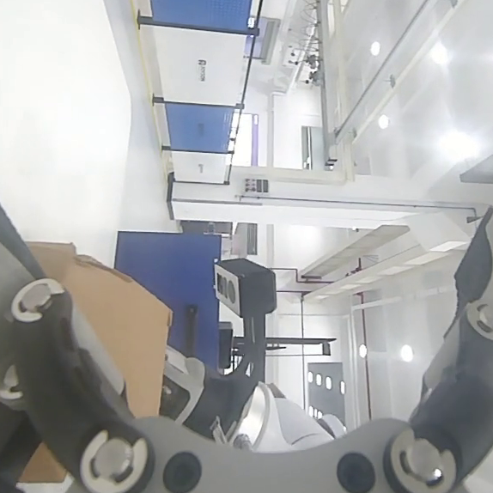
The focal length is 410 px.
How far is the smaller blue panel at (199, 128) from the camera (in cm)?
519.1
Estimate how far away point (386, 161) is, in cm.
657.1
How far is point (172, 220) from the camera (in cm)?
683.3
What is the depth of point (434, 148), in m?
5.807
